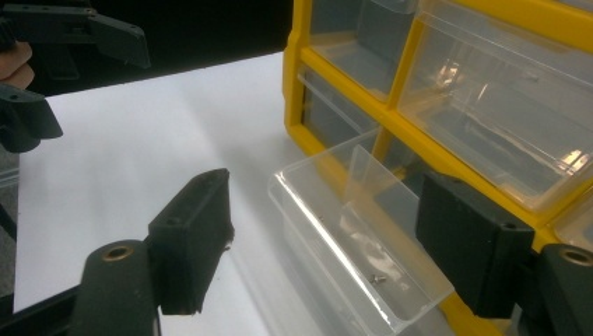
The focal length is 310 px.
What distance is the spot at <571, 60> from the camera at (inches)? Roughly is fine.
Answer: 5 in or so.
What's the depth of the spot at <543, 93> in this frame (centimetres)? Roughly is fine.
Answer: 15 cm or so.
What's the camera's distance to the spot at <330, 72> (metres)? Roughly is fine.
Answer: Its depth is about 0.28 m.
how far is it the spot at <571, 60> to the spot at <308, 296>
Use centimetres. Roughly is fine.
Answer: Roughly 22 cm.
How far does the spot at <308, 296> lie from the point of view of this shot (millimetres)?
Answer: 251 mm from the camera.
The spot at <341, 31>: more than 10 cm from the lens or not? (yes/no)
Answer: Yes
